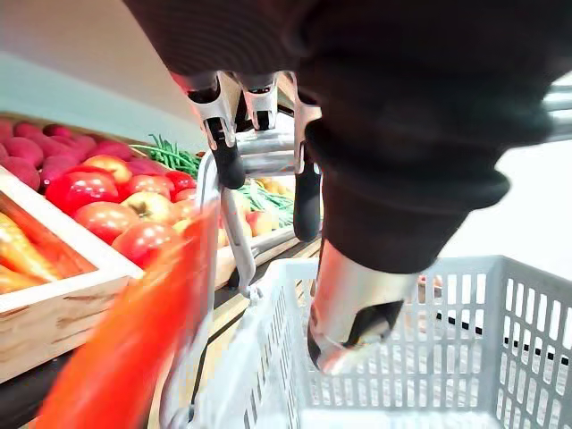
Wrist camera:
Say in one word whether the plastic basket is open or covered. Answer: open
For this image, is the carrot at (125, 349) less than 5 centimetres away from the camera? Answer: no
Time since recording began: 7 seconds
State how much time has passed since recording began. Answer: 7 seconds
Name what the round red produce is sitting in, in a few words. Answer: a wooden crate
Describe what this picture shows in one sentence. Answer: A robotic hand with dark and silver fingers is above a light plastic basket, with a blurry orange-red object in the foreground and wooden crates of colourful produce to the left.
